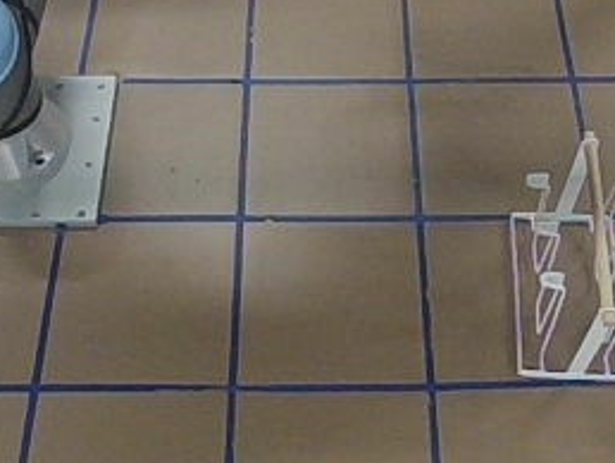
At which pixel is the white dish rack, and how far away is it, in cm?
(578, 306), 110.7 cm
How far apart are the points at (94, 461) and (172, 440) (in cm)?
9.3
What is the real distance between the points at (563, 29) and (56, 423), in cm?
92.5
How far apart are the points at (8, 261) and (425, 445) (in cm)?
58.6
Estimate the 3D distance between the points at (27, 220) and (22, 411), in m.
0.268
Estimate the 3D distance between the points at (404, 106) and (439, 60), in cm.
10.2
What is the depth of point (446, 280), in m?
1.135
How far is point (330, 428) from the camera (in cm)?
103.5
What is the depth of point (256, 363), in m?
1.077
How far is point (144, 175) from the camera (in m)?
1.219
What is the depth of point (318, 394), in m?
1.056
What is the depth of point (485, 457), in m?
1.016
